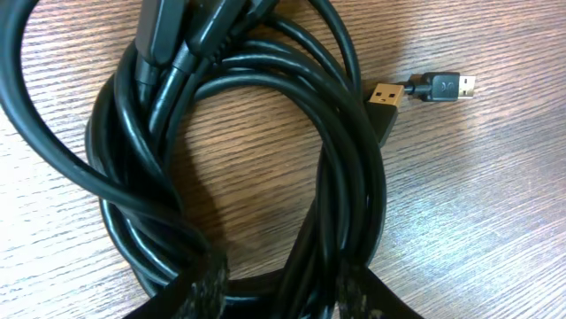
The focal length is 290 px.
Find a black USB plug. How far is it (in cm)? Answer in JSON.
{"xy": [440, 87], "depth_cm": 14.6}
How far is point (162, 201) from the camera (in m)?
0.096
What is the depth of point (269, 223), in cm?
13.3
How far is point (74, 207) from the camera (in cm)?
10.5
